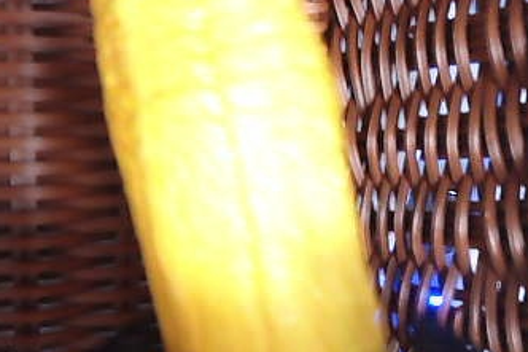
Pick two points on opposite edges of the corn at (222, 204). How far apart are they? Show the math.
Physical size ~ 3.7 cm
Opposite edges: (134, 224), (350, 176)
Apparent size = sqrt((350 - 134)**2 + (224 - 176)**2) = 221 px
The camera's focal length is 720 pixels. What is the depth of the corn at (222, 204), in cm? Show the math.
Distance = focal length * physical size / apparent size = 720 * 3.7 / 221 = 12.1 cm
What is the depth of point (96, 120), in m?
0.187
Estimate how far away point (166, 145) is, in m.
0.114
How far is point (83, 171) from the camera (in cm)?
18.5
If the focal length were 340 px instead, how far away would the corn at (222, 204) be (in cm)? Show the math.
Distance = focal length * physical size / apparent size = 340 * 3.7 / 221 = 5.7 cm
